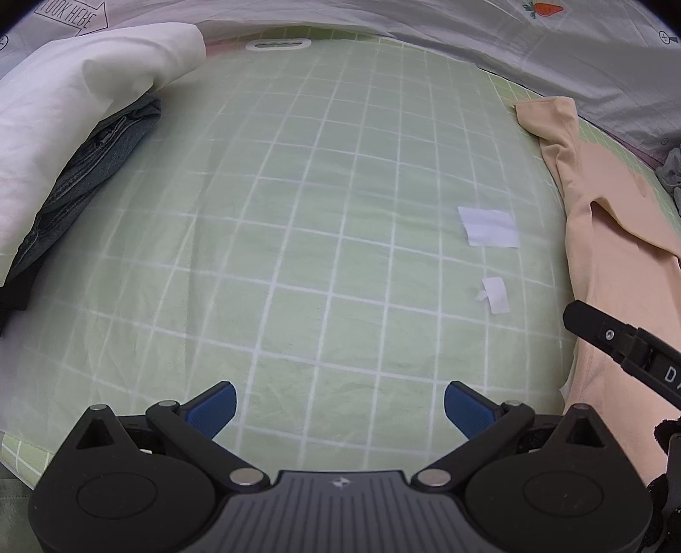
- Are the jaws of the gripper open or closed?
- Open
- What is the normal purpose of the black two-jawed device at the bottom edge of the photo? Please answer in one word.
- Gripping
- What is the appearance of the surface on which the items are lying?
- It is a pale green fabric-like surface patterned with a grid of white lines.
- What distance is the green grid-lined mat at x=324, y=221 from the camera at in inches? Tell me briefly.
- The estimated depth of the green grid-lined mat at x=324, y=221 from the camera is 9.0 inches.
